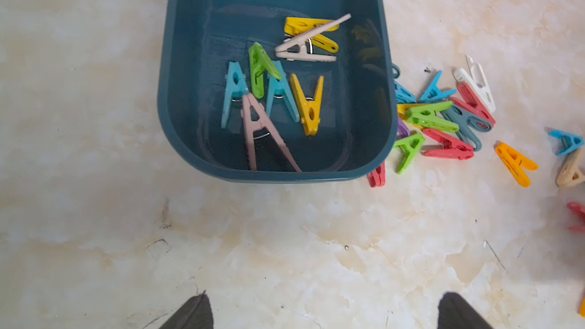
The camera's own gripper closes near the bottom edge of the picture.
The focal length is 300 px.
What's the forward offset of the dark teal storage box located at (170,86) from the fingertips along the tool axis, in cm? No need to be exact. 12 centimeters more.
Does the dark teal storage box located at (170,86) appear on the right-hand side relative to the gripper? no
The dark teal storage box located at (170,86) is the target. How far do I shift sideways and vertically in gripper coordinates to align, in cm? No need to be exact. You'd move 9 centimeters left and 4 centimeters up.
